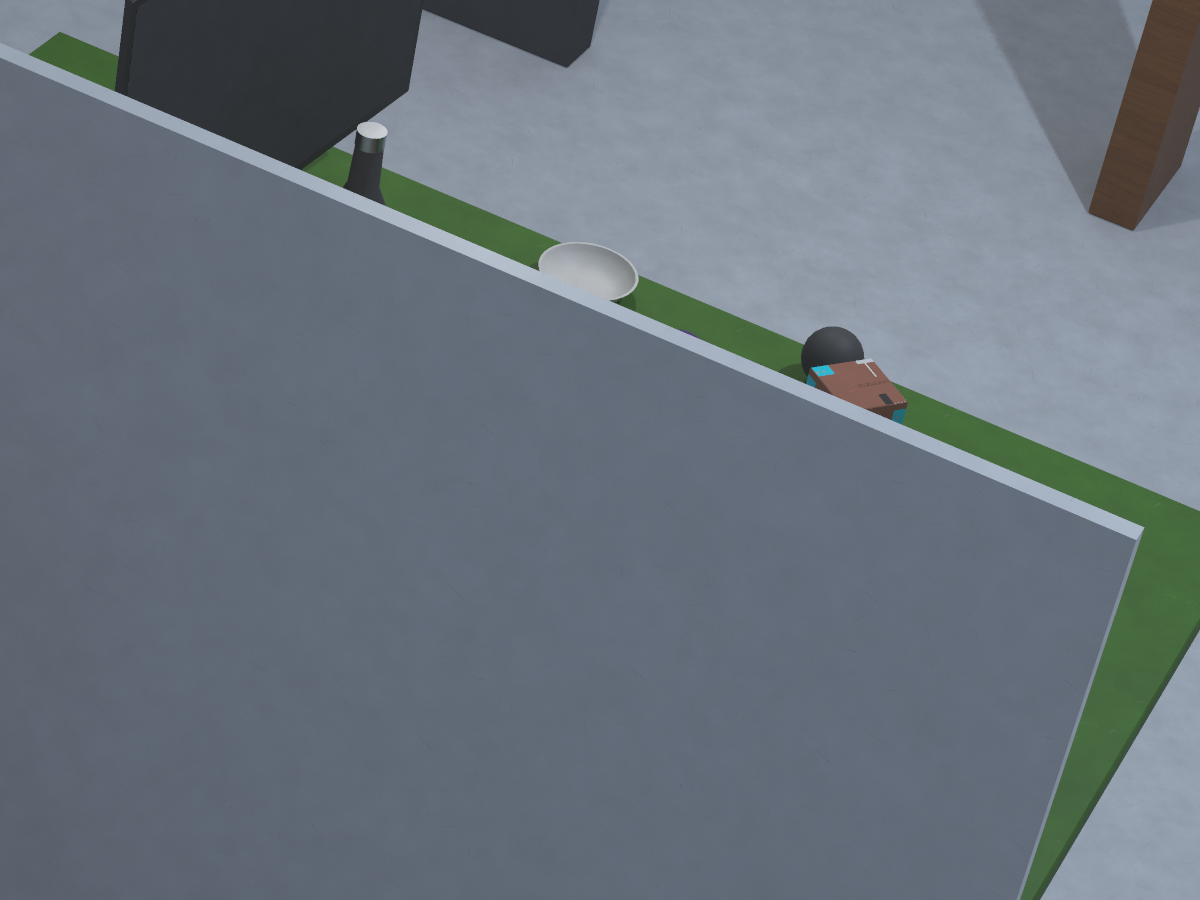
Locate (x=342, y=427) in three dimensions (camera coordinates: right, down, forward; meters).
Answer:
(-0.222, -0.019, 3.241)

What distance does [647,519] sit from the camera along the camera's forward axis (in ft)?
10.312

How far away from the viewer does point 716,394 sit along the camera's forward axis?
10.000ft

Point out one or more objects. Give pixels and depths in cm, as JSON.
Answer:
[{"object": "bowl", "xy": [590, 269], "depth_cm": 406.8}]

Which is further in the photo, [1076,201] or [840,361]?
[1076,201]

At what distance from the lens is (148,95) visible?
140.40 inches

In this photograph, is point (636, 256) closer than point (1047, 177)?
Yes

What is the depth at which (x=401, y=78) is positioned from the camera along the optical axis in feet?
13.384

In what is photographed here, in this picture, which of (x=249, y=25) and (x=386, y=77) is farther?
(x=386, y=77)

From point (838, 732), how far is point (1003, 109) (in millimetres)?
2938

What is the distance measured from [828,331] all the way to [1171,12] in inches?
69.69

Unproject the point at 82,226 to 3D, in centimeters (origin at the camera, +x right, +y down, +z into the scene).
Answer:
(-44.8, -19.3, 325.8)

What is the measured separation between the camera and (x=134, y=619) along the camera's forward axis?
11.372ft

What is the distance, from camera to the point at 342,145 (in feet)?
18.190

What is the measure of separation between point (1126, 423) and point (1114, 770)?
5.884 ft

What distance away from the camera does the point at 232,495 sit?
3336 mm

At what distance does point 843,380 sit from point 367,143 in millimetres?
515

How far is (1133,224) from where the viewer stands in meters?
5.732
